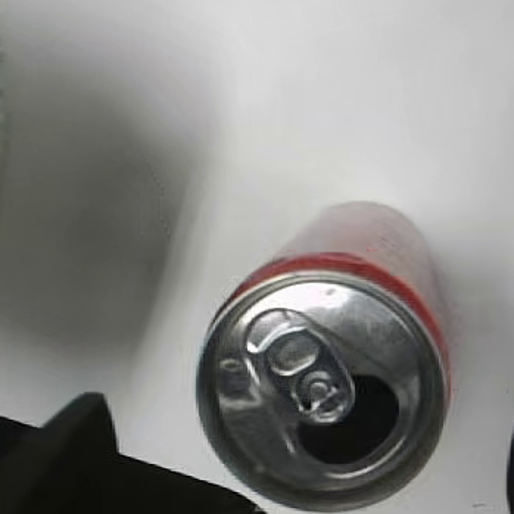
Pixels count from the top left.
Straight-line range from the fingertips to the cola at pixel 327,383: 3.1 cm.
